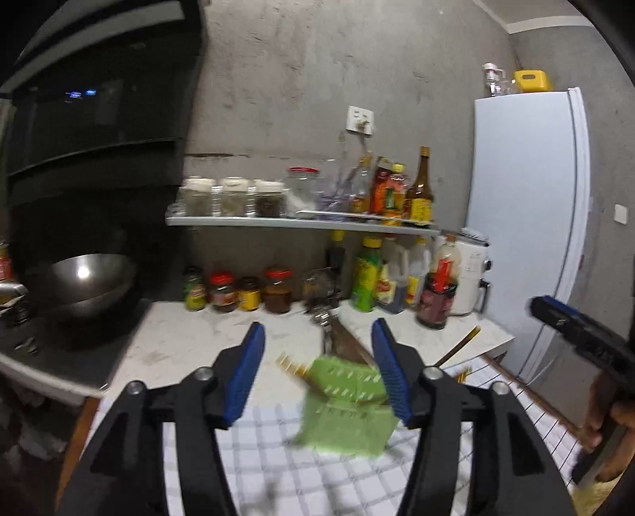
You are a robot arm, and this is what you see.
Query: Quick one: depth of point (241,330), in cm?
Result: 61.3 cm
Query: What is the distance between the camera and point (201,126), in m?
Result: 0.557 m
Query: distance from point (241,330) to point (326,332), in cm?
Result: 22.7 cm
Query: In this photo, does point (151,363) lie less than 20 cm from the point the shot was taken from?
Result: no
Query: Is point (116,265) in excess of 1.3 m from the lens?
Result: no
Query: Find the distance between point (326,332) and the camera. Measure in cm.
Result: 63.3 cm
